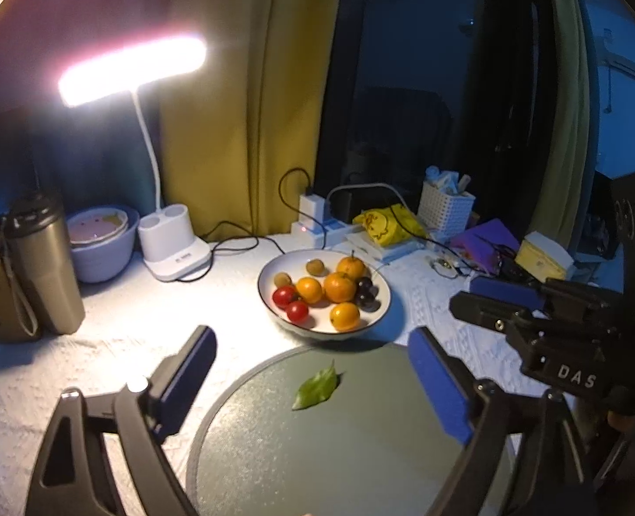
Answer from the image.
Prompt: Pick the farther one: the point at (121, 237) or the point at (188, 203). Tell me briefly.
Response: Farther: the point at (188, 203)

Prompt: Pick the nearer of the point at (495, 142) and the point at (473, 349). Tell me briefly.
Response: The point at (473, 349) is nearer the lens.

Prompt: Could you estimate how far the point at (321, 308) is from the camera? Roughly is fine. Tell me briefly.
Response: Looks like 34 cm.

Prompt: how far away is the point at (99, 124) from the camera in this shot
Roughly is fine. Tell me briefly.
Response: Approximately 28 cm.

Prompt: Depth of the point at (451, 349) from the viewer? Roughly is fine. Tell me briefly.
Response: I'd say 30 cm.

